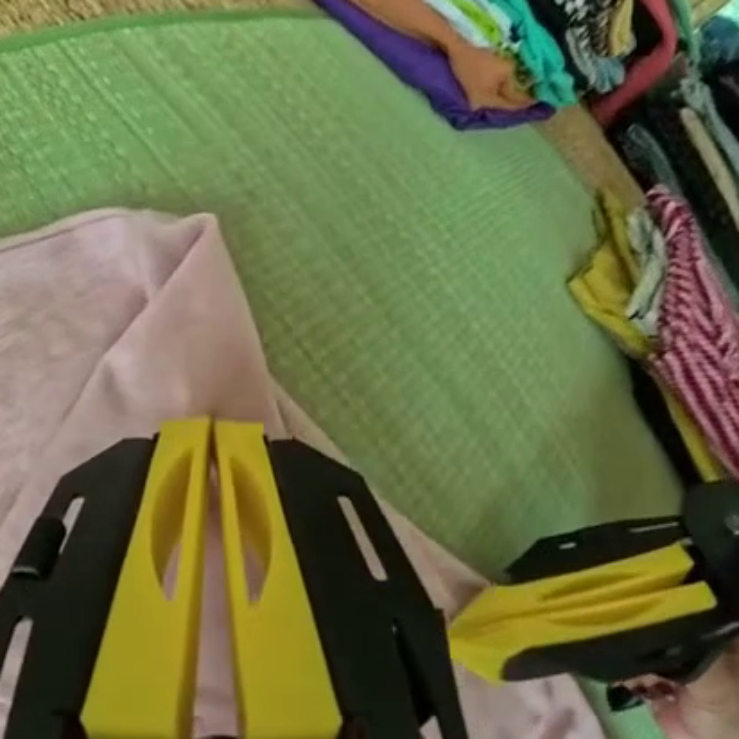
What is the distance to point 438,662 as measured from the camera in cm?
7.2

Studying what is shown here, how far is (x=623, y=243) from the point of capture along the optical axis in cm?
59.7

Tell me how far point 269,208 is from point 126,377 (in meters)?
0.154

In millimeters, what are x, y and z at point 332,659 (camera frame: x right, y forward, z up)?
(-4, 67, -42)

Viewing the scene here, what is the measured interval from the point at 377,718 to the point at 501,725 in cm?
24.4

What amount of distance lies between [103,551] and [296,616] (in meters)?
0.035

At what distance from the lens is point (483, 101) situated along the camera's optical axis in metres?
0.498

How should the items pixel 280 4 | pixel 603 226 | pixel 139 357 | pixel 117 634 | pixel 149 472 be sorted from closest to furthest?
pixel 117 634 → pixel 149 472 → pixel 139 357 → pixel 280 4 → pixel 603 226

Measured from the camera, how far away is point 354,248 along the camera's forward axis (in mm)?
325

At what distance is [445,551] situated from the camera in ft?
0.832

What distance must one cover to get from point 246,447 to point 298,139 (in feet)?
0.979

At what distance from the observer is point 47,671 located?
0.169ft

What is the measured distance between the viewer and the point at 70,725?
4.7 centimetres

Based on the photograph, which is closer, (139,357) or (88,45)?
(139,357)

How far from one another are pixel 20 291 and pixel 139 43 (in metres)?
0.235

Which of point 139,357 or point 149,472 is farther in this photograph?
point 139,357

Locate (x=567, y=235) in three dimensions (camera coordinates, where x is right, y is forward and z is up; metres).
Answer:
(0.235, 0.574, 0.155)

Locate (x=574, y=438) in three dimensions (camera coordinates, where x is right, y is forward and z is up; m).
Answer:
(0.168, 0.399, -0.050)

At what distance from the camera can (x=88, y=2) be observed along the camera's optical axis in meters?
0.288

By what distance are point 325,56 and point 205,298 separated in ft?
1.118

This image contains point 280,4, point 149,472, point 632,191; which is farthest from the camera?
point 632,191

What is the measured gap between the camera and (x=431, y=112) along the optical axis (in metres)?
0.505

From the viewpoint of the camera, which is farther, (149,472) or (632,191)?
(632,191)
